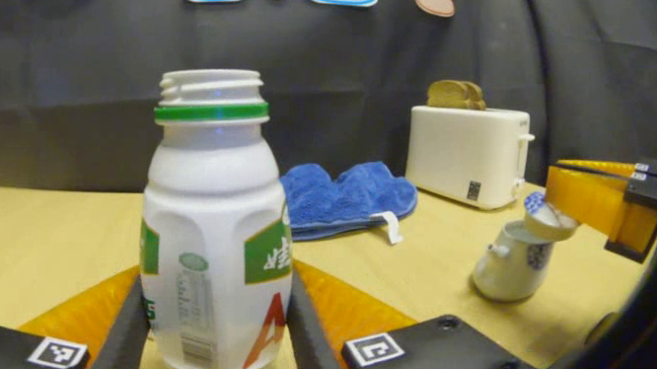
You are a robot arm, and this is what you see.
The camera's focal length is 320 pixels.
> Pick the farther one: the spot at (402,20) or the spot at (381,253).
the spot at (402,20)
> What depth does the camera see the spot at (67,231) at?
314 mm
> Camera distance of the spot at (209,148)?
92 mm
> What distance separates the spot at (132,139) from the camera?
449 mm
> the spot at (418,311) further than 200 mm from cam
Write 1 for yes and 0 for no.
1
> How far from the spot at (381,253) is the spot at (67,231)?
407 mm
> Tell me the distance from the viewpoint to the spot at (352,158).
643 mm
